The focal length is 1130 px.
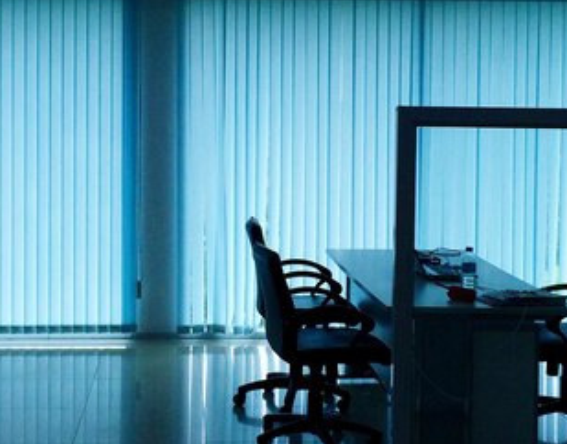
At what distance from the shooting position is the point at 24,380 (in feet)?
22.8

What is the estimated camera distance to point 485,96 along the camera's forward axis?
799 cm

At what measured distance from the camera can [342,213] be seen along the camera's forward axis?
26.3 ft

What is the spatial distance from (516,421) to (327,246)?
320 cm

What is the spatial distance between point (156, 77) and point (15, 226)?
1435mm

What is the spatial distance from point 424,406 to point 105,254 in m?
3.68

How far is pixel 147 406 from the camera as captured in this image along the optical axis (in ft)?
20.8

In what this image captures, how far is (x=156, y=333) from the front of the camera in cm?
814

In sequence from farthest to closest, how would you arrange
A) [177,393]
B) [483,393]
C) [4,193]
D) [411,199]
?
[4,193] > [177,393] > [483,393] > [411,199]

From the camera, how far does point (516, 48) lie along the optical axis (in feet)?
26.1

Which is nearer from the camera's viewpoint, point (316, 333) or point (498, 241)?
point (316, 333)

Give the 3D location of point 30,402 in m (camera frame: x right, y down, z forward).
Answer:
(-1.43, 1.02, 6.43)

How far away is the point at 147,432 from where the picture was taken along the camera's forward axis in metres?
5.87

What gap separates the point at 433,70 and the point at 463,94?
271 millimetres

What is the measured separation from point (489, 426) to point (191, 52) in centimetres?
393

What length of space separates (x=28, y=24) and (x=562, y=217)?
3832 millimetres

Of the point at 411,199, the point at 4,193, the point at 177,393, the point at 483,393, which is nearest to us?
the point at 411,199

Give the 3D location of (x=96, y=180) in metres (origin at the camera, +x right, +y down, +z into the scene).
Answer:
(-1.32, -0.29, 7.94)

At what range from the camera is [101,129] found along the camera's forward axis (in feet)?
26.0

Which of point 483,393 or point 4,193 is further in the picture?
point 4,193

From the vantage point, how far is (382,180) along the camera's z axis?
8002 mm

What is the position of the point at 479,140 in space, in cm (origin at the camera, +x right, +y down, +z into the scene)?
(125, -52, 714)

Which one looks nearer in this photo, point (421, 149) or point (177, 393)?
point (177, 393)
